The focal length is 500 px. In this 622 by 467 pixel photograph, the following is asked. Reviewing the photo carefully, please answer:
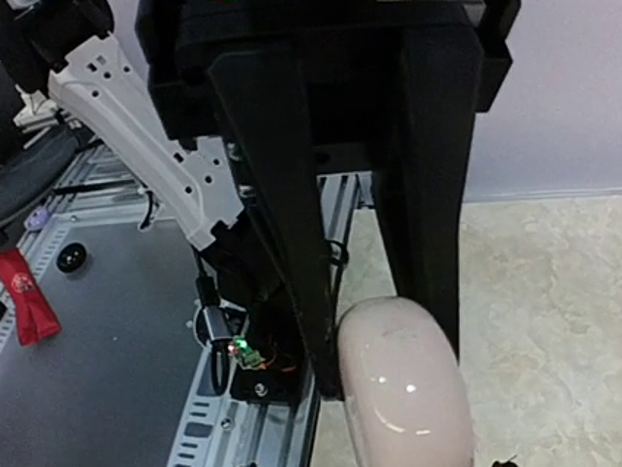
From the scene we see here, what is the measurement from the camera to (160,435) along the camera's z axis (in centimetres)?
44.9

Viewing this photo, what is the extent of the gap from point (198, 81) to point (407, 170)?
0.057 m

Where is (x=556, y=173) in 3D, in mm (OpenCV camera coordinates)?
(299, -74, 555)

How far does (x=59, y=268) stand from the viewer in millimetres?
671

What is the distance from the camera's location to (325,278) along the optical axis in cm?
10.3

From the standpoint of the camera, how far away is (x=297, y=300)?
0.343ft

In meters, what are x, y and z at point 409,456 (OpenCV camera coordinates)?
(0.016, 0.039, 0.079)

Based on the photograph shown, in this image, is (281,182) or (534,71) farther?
(534,71)

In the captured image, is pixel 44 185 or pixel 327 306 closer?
pixel 327 306

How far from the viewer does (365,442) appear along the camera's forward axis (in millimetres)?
86

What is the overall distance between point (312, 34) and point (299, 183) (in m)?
0.035

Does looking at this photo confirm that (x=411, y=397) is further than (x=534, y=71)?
No

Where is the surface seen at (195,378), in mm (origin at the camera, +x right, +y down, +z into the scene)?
(-119, 146, 486)

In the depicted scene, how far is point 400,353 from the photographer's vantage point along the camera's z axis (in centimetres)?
8.9

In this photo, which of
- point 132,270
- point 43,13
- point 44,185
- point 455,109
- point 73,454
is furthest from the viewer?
point 44,185

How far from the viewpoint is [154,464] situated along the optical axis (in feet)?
1.405

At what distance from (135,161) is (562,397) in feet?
1.316

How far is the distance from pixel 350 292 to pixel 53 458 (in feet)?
1.236

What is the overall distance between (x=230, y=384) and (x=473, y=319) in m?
0.242

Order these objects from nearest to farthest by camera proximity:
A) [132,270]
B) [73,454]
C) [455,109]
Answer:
[455,109]
[73,454]
[132,270]

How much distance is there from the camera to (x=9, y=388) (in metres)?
0.546

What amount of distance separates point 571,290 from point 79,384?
0.541 meters

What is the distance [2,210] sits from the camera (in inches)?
66.05
